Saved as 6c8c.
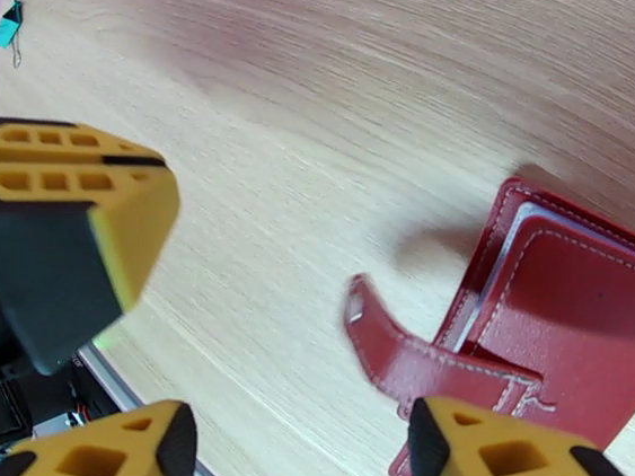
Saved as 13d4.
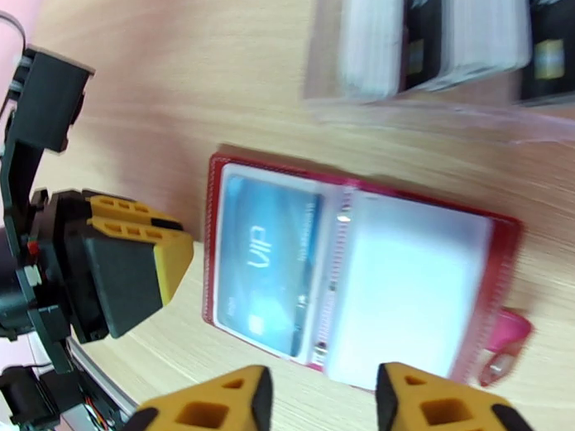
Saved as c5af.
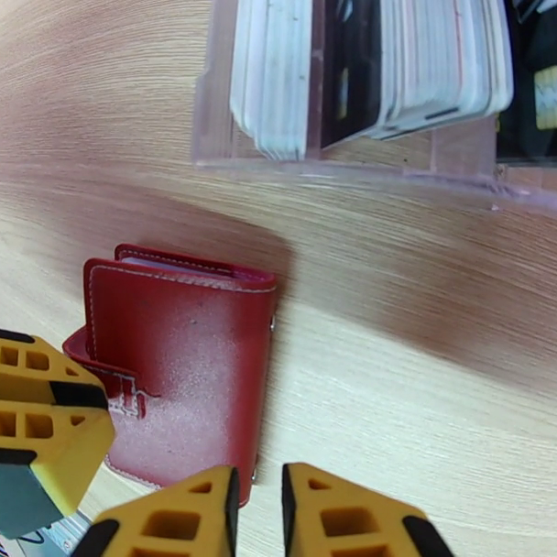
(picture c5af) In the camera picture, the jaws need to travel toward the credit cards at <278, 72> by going up.
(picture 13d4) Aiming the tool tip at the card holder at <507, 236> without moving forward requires 7.4 centimetres to the right and 1.6 centimetres up.
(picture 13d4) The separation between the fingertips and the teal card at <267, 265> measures 8.8 centimetres.
